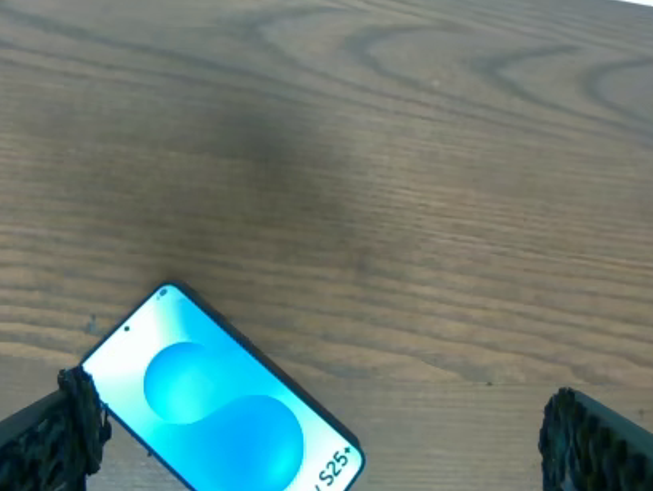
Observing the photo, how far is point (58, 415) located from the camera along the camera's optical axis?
0.086 m

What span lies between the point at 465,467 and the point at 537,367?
0.271ft

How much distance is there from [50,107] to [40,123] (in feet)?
0.044

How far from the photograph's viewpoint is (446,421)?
1.052ft

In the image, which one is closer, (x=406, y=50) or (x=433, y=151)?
(x=433, y=151)

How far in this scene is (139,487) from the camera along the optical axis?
27.8 cm

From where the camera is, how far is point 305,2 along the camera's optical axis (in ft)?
1.346

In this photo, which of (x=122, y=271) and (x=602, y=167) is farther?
(x=602, y=167)

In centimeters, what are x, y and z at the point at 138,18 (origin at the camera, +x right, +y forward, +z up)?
(-13.9, 37.6, 16.7)

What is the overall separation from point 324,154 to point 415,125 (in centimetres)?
7.7

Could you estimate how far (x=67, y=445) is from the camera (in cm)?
8.9

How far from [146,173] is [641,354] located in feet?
1.180

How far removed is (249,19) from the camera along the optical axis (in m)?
0.394

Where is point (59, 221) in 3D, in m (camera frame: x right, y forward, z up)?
(-0.164, 0.316, 0.015)

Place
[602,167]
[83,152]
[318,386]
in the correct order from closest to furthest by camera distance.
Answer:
[318,386] < [83,152] < [602,167]

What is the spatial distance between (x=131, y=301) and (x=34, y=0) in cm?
23.5

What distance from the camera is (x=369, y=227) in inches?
13.96

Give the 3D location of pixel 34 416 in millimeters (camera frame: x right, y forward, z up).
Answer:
(-45, 80, -26)

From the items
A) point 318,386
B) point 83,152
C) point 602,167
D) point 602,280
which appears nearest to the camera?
point 318,386

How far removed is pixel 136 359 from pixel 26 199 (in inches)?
4.88

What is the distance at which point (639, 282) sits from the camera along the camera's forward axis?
381 mm

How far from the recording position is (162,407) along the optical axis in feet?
0.935

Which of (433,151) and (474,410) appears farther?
(433,151)
